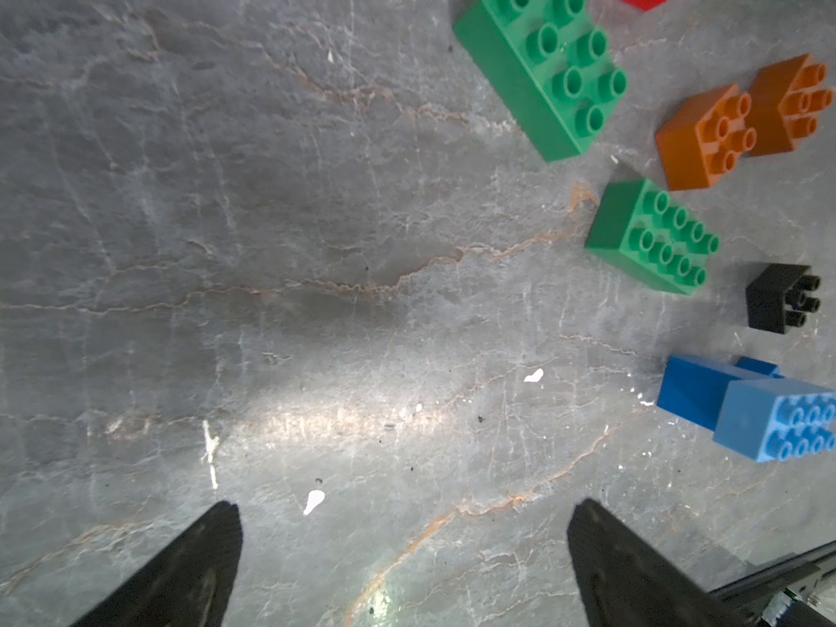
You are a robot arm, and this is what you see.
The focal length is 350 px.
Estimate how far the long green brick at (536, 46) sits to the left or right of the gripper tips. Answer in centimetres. Right 4.4 centimeters.
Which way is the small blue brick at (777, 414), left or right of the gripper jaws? Right.
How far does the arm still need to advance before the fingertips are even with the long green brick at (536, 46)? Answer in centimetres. 7.7 centimeters.
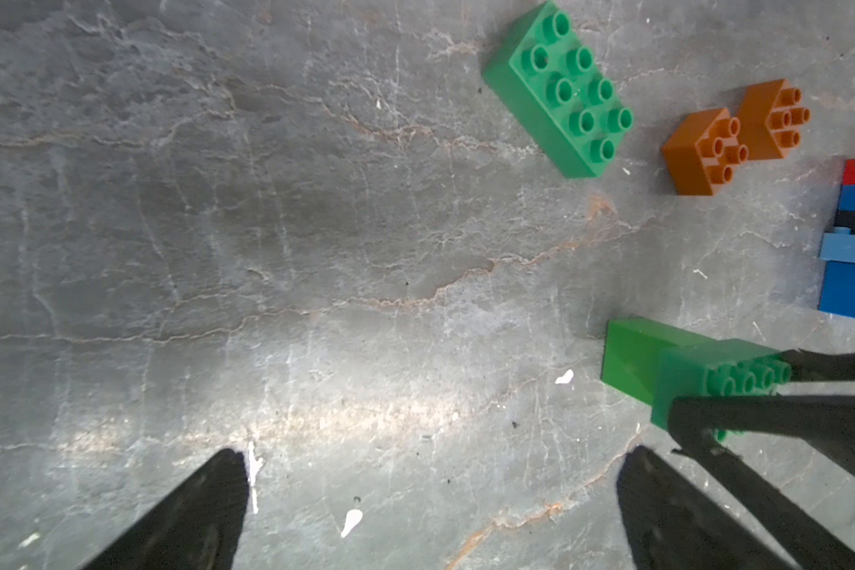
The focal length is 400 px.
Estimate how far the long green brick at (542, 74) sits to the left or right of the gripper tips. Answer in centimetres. Right 4.4 centimeters.
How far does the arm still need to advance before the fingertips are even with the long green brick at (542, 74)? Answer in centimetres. 10.2 centimeters.
